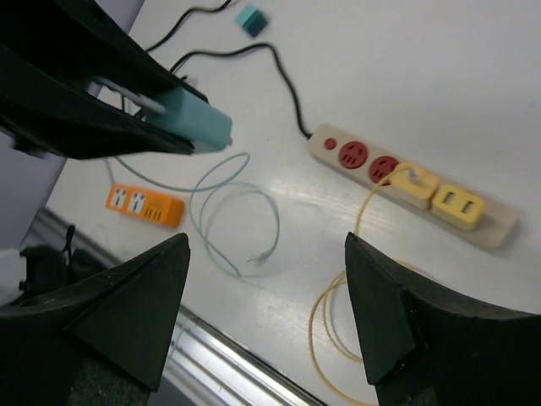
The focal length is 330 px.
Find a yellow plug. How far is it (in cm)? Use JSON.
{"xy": [416, 188], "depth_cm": 32.2}
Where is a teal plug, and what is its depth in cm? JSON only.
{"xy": [190, 117], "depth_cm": 20.3}
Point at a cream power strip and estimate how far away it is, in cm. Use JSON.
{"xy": [353, 156], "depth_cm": 41.0}
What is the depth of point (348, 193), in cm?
43.3
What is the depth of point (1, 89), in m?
0.137
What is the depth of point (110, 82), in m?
0.205
